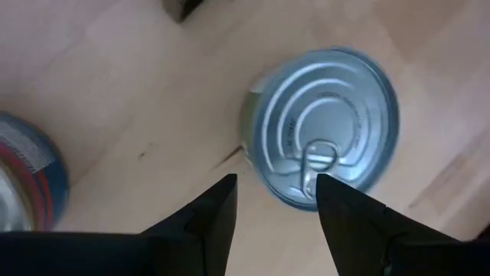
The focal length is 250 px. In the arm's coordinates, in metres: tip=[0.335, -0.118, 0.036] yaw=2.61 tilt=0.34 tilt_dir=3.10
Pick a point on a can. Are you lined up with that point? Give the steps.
Can: pixel (31, 159)
Spot straight below the gripper: (259, 174)
Offset right in the image ≈ -0.096 m
Offset up in the image ≈ 0.013 m
Image right, in the arm's axes = (cos(yaw), sin(yaw)) = (cos(2.61), sin(2.61)) = (-0.862, 0.507)
Image up, in the arm's axes = (-sin(yaw), cos(yaw)) = (-0.507, -0.862)
Move = offset right × image right + offset up × image up = -0.096 × (-0.862, 0.507) + 0.013 × (-0.507, -0.862) = (0.076, -0.060) m
New position = tip + move = (0.335, -0.118) + (0.076, -0.060) = (0.411, -0.178) m
Distance to move = √(0.076² + (-0.060)²) = 0.097 m
Lined up (within 0.02 m)? 0.097 ≥ 0.02, so no
